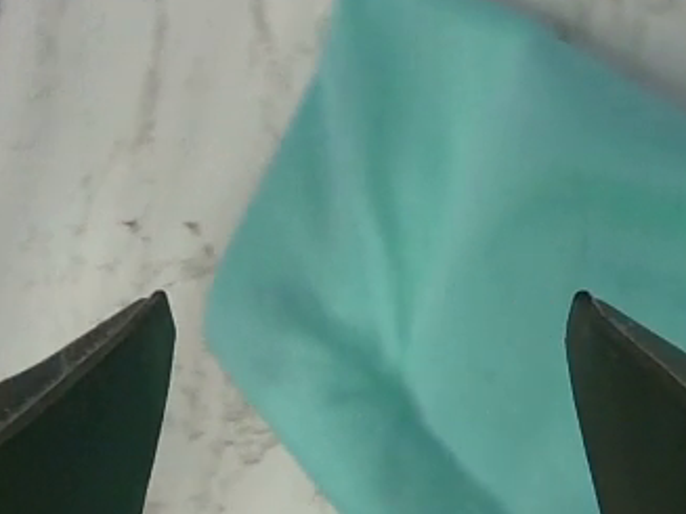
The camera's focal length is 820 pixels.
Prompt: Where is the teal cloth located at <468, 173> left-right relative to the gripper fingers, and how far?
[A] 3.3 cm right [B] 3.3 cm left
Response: [A] 3.3 cm right

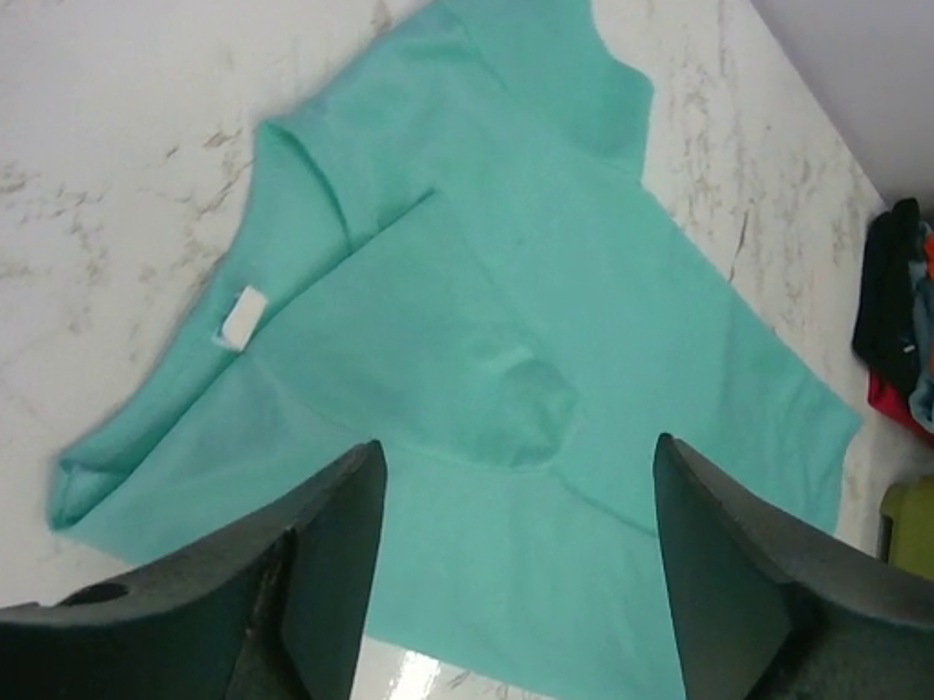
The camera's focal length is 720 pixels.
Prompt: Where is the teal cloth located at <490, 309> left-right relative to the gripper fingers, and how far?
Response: 1.7 cm left

